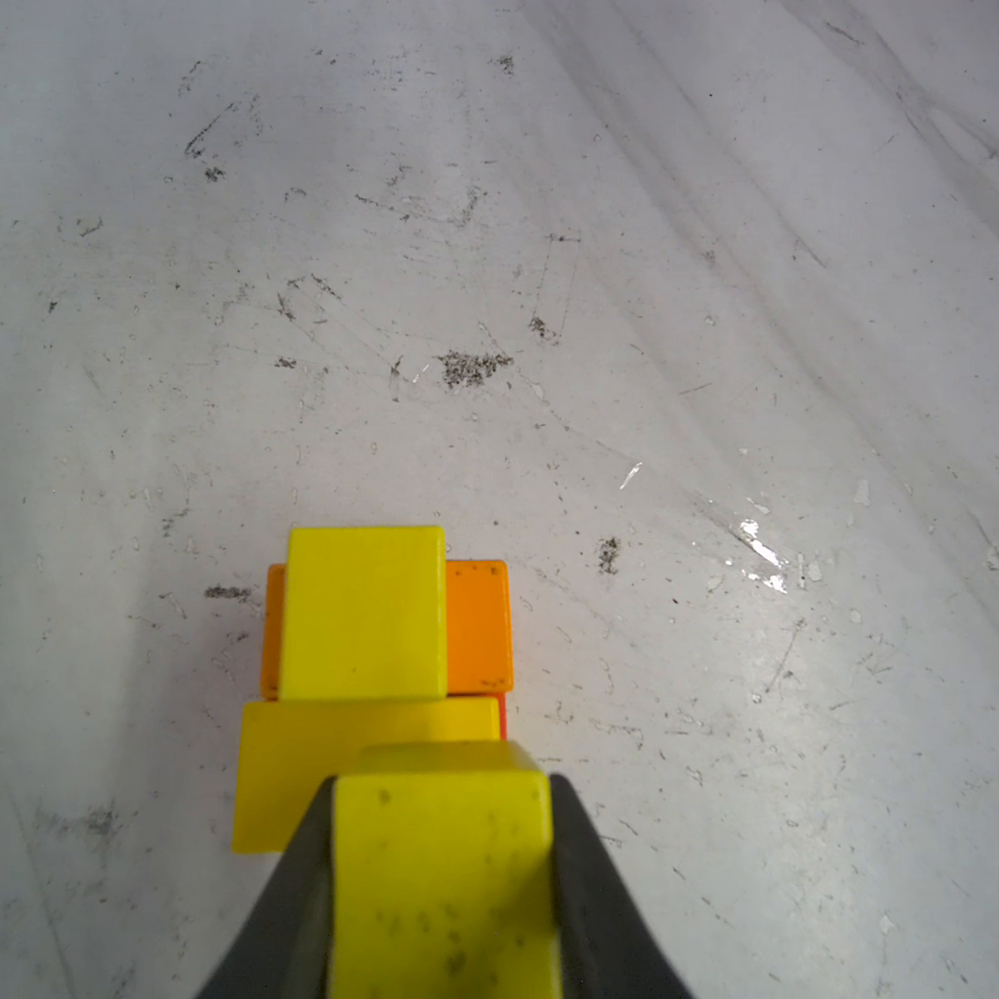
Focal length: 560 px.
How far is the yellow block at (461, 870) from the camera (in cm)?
7.2
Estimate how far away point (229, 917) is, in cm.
16.4
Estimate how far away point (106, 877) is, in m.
0.166
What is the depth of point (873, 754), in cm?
17.9
